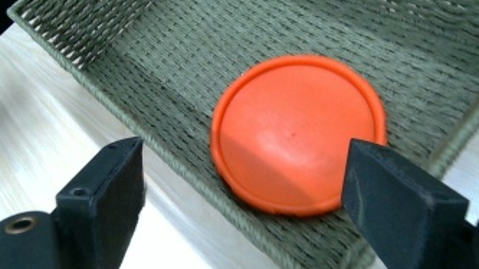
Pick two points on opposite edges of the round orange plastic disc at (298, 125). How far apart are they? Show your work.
Real size ≈ 14.9 cm
Endpoints: (245, 201), (343, 64)
Size in pixels = √((343 - 245)² + (201 - 64)²) = 168 px
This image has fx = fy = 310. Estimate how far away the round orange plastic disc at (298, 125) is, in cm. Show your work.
Depth = focal length · real size / size in pixels = 310 · 14.9 / 168 = 27.5 cm
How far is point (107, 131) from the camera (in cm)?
36.8
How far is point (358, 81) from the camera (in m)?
0.27
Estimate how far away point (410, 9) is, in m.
0.29
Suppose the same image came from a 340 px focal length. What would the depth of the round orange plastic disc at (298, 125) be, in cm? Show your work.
Depth = focal length · real size / size in pixels = 340 · 14.9 / 168 = 30.2 cm
